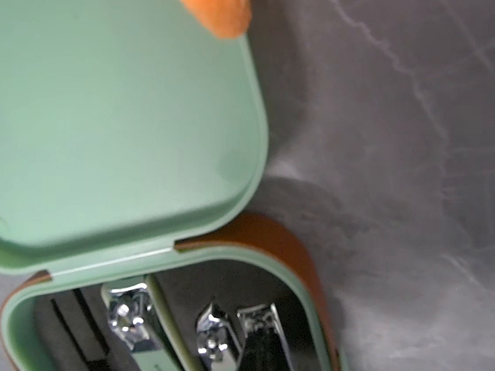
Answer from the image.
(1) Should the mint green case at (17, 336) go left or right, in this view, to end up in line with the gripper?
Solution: right
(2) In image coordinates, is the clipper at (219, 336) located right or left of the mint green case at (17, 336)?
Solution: right
